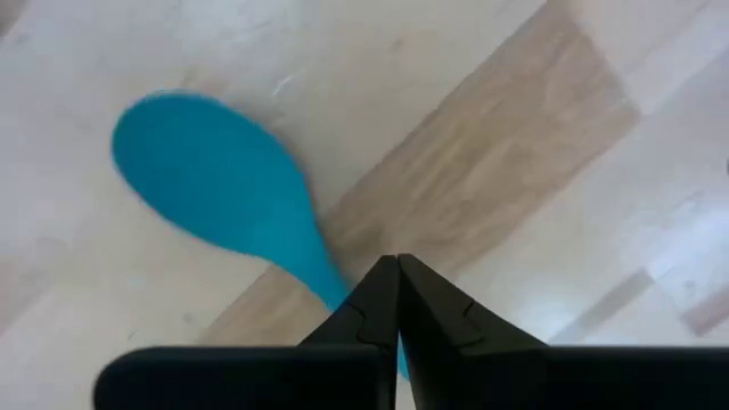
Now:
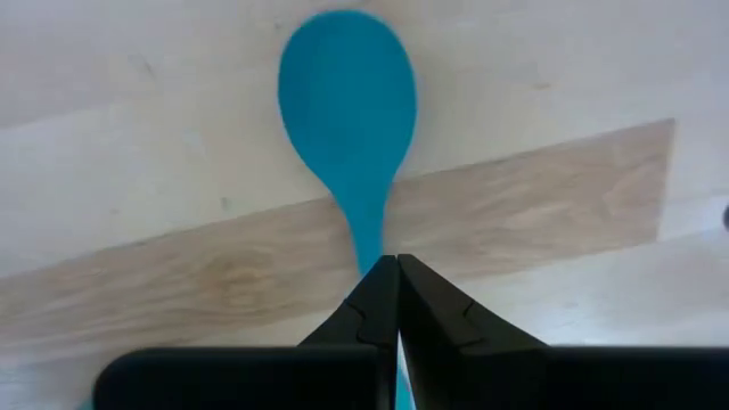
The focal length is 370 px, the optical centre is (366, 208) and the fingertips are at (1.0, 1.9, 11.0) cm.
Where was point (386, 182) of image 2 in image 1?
[310, 226]
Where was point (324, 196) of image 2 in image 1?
[266, 267]
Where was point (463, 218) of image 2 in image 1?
[412, 213]
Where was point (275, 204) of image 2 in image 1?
[230, 297]
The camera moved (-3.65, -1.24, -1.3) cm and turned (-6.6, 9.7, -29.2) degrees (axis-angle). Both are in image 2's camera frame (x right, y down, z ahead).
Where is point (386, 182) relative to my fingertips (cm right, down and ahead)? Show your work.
Match in image 1: (310, 226)
Lens distortion: small
Without the rotation = (310, 226) rotated by (6.6, -9.7, 29.2) degrees = (255, 138)
Shift in x = 255 - 386 = -131 px
Pixels from centre = 255 - 366 = -111 px
Depth = (focal length × move right - pixels from centre × move ahead) / shift = (370 × (-3.65) - (-111) × (-1.3)) / (-131) = (-1350.5 - 144.3) / (-131) = -1494.8 / (-131) = 11.4 cm
Right of the camera = (x - centre x) × depth / focal length = (386 - 366) × 11.4 / 370 = 0.6 cm
Down from the camera = (y - centre y) × depth / focal length = (182 - 208) × 11.4 / 370 = -0.8 cm
From the fingertips = (right, down, depth) - fingertips = (0.6, -0.8, 11.4) - (1.0, 1.9, 11.0) = (-0.4, -2.7, 0.4) cm
Between the fingers? no
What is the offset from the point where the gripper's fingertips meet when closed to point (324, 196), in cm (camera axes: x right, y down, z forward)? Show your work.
Match in image 1: (266, 267)
Lens distortion: small
Without the rotation = (266, 267) rotated by (6.6, -9.7, 29.2) degrees = (191, 152)
Shift in x = 191 - 324 = -133 px
Pixels from centre = 191 - 366 = -175 px
Depth = (focal length × move right - pixels from centre × move ahead) / shift = (370 × (-3.65) - (-175) × (-1.3)) / (-133) = (-1350.5 - 227.5) / (-133) = -1578 / (-133) = 11.9 cm
Right of the camera = (x - centre x) × depth / focal length = (324 - 366) × 11.9 / 370 = -1.4 cm
Down from the camera = (y - centre y) × depth / focal length = (196 - 208) × 11.9 / 370 = -0.4 cm
From the fingertips = (right, down, depth) - fingertips = (-1.4, -0.4, 11.9) - (1.0, 1.9, 11.0) = (-2.4, -2.3, 0.9) cm
Between the fingers? no
